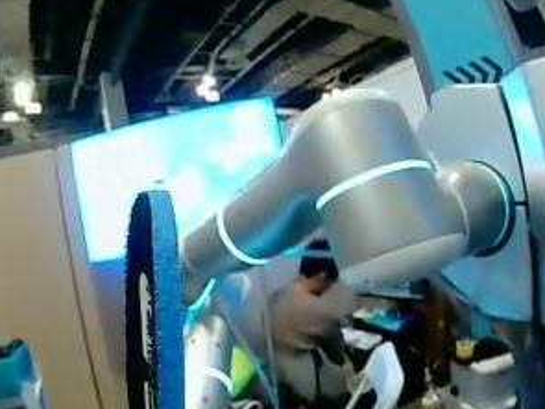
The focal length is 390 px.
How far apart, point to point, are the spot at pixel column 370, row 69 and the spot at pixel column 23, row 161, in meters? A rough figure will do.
Around 7.3 metres.
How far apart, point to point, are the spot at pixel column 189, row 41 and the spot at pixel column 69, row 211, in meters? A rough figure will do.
Around 5.2 metres.
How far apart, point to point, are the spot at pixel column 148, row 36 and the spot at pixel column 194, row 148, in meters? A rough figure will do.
Around 5.0 metres.
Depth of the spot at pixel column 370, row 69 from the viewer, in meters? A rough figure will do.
Around 7.8 metres.
